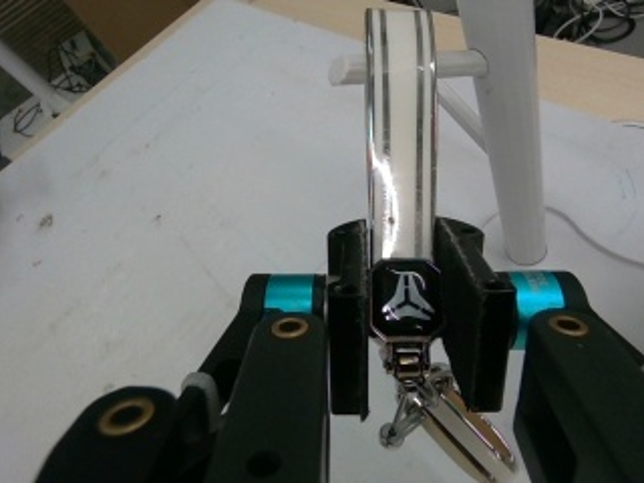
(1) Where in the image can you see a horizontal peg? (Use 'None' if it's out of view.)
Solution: (463, 63)
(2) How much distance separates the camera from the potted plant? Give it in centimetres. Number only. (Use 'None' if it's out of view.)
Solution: None
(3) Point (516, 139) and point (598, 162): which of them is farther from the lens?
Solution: point (598, 162)
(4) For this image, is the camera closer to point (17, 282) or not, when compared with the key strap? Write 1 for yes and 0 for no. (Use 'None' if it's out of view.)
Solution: 0
